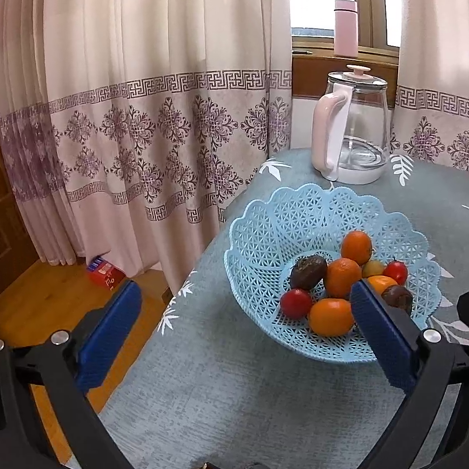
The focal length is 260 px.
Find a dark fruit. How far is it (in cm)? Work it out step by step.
Position in the image: (308, 271)
Endpoints: (291, 270), (326, 274)
Size in the image = √((326 − 291)² + (274 − 270)²) = 35 px
Real size ≈ 3.3 cm
Distance = focal length × real size ÷ size in the image = 260 × 3.3 ÷ 35 = 24.5 cm
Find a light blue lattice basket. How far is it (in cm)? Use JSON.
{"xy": [306, 221], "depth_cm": 31.1}
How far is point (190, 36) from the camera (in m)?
0.561
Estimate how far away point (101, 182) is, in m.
0.982
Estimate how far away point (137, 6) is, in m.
0.506
